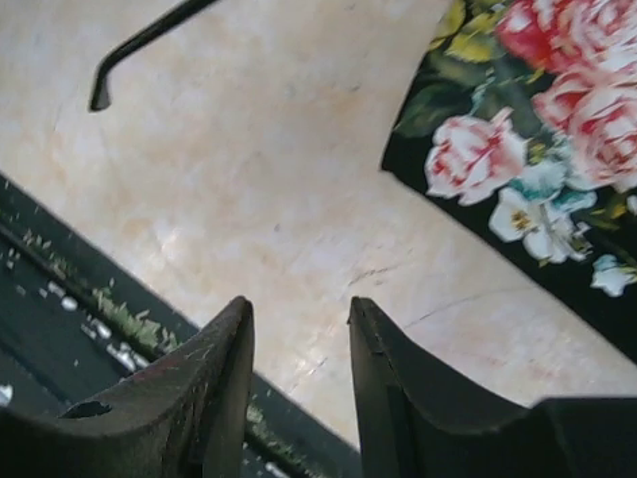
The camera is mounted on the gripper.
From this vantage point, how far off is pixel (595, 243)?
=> 0.275 metres, roughly.
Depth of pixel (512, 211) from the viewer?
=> It's 0.288 metres away.
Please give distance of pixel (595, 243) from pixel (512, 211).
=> roughly 0.045 metres
